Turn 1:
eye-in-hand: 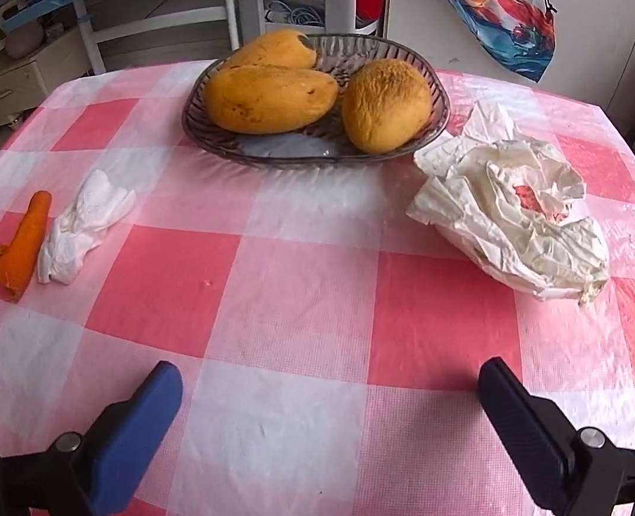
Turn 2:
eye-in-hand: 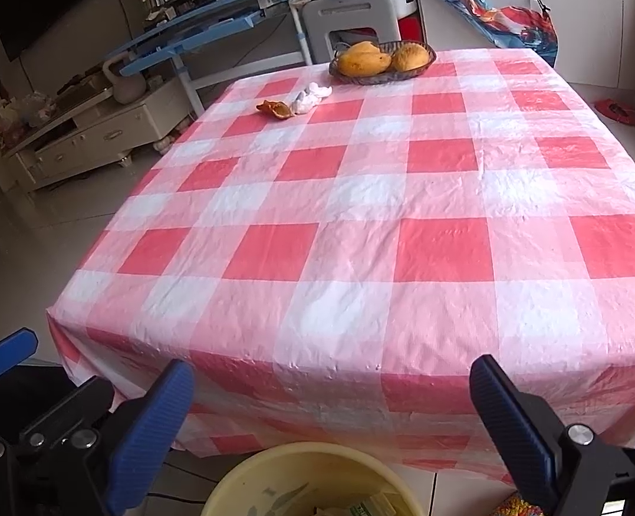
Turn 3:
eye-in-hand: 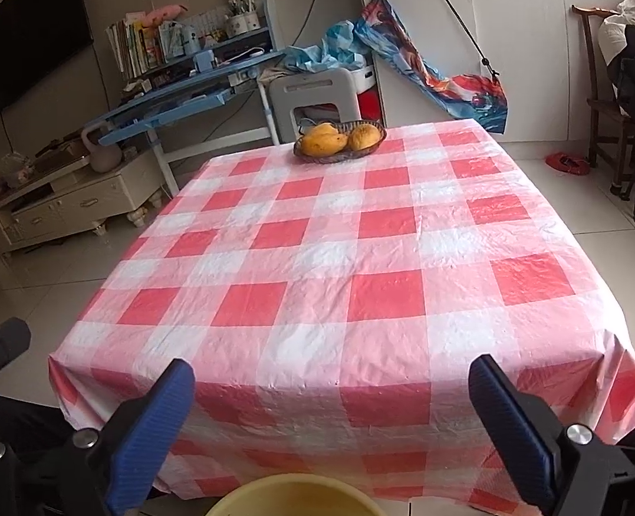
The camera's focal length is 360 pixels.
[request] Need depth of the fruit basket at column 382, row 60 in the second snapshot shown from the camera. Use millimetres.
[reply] 401 mm
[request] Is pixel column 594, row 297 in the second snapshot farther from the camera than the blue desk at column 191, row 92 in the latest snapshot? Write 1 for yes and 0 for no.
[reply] 0
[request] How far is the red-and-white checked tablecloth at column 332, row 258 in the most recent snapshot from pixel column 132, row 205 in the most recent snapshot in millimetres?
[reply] 1487 mm
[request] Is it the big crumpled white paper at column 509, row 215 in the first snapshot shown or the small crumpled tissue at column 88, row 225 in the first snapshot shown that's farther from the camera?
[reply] The small crumpled tissue
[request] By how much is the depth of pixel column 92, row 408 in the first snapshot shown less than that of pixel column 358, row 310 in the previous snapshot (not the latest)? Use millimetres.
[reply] 82 mm
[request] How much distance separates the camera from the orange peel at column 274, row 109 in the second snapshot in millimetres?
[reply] 391 mm
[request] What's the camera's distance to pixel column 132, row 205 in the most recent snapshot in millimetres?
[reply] 1503 mm
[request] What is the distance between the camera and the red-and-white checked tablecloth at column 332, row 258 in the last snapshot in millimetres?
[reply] 318 mm
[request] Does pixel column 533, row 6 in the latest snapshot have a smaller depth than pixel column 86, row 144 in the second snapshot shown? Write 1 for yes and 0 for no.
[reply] 1
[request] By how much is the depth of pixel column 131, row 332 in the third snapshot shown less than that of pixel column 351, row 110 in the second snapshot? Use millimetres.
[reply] 78 mm
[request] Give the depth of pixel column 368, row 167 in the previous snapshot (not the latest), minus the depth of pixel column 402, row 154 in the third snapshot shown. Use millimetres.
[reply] -200 mm
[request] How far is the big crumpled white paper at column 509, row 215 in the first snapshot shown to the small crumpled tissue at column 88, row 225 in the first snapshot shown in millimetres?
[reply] 164 mm
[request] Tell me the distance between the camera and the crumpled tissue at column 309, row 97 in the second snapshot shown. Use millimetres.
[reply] 384 mm
